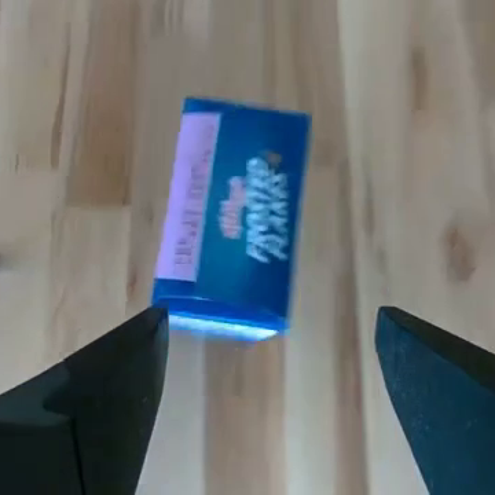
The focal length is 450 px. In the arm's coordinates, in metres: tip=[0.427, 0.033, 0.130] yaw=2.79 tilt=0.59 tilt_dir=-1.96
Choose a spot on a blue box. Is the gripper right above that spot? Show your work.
Blue box: at (227, 252)
Spot straight below the gripper: (269, 335)
Error right in the image ≈ -0.013 m
Error up in the image ≈ 0.025 m
Image right, in the arm's axes = (cos(yaw), sin(yaw)) = (cos(2.79), sin(2.79)) = (-0.939, 0.344)
Image up, in the arm's axes = (-sin(yaw), cos(yaw)) = (-0.344, -0.939)
Move = error right × image right + error up × image up = -0.013 × (-0.939, 0.344) + 0.025 × (-0.344, -0.939) = (0.004, -0.028) m
New position = tip + move = (0.427, 0.033) + (0.004, -0.028) = (0.431, 0.005) m
Distance to move = √(0.004² + (-0.028)²) = 0.028 m
Lined up (within 0.02 m)? 0.028 ≥ 0.02, so no
